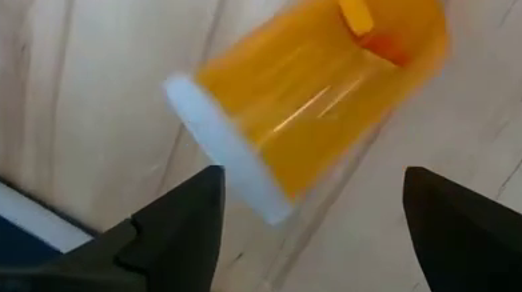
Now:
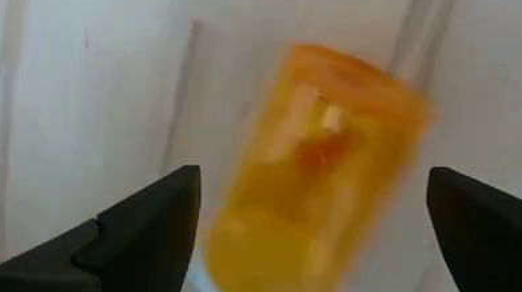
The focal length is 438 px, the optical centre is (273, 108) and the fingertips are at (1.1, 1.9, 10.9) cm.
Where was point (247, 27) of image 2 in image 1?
out of view
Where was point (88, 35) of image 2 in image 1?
out of view
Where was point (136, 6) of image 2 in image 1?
out of view
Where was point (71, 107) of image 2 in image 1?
[125, 10]
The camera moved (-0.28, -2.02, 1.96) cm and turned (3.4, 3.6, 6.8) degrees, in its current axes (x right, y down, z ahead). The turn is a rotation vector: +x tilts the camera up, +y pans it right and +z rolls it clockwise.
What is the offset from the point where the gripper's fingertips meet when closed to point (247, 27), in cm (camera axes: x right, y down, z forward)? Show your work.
In image 1: out of view, so can't triangulate
Depth: about 12.4 cm
Right of the camera = (x - centre x) * depth / focal length = (247 - 273) * 12.4 / 438 = -0.7 cm
Down from the camera = (y - centre y) * depth / focal length = (27 - 108) * 12.4 / 438 = -2.3 cm
Offset = (right, down, depth) - fingertips = (-0.7, -2.3, 12.4) - (1.1, 1.9, 10.9) = (-1.8, -4.2, 1.5) cm
Between the fingers? no
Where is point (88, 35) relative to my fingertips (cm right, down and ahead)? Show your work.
In image 1: out of view, so can't triangulate
Depth: about 13.6 cm
Right of the camera = (x - centre x) * depth / focal length = (88 - 273) * 13.6 / 438 = -5.7 cm
Down from the camera = (y - centre y) * depth / focal length = (35 - 108) * 13.6 / 438 = -2.3 cm
Offset = (right, down, depth) - fingertips = (-5.7, -2.3, 13.6) - (1.1, 1.9, 10.9) = (-6.8, -4.2, 2.7) cm
Between the fingers? no
